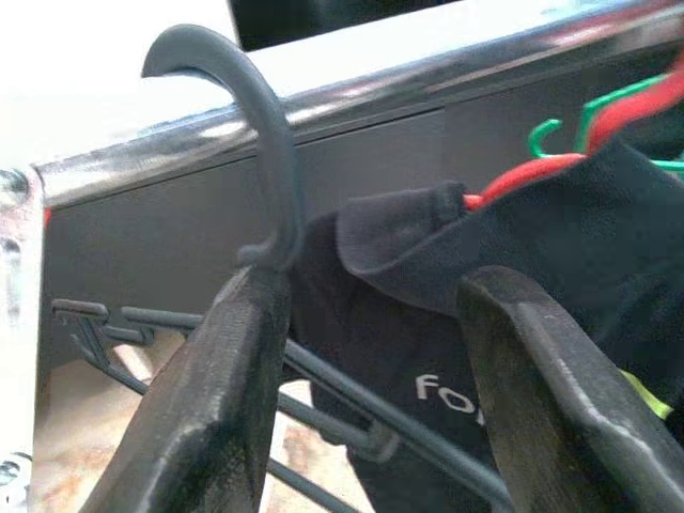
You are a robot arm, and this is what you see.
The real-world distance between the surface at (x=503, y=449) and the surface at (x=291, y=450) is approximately 87.5 centimeters.
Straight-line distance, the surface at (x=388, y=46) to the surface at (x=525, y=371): 9.5 centimeters.
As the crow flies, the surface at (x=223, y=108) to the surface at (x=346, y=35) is 3.8 centimeters.
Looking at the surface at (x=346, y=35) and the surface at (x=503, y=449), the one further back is the surface at (x=346, y=35).
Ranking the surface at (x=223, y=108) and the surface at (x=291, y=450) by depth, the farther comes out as the surface at (x=291, y=450).
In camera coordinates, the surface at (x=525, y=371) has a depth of 6.7 centimeters.
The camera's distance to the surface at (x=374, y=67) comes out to 12.5 centimeters.
